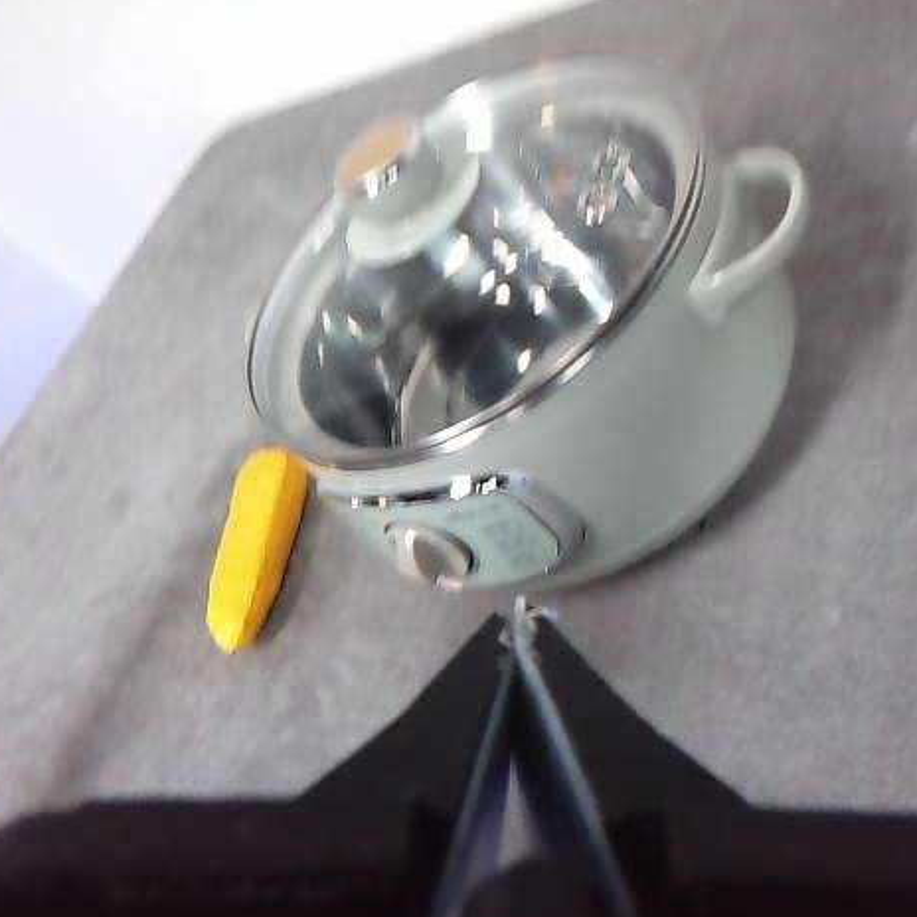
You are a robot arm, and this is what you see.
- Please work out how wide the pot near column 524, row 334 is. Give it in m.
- Probably around 0.251 m.
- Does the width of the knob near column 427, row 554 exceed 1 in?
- yes
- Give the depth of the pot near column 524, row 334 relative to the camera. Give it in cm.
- Close to 51.2 cm.
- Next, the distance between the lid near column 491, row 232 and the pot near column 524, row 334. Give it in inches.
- I'd say 2.4 in.
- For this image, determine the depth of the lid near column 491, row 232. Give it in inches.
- It's about 19.1 in away.
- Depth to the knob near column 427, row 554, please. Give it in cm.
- Roughly 37.3 cm.
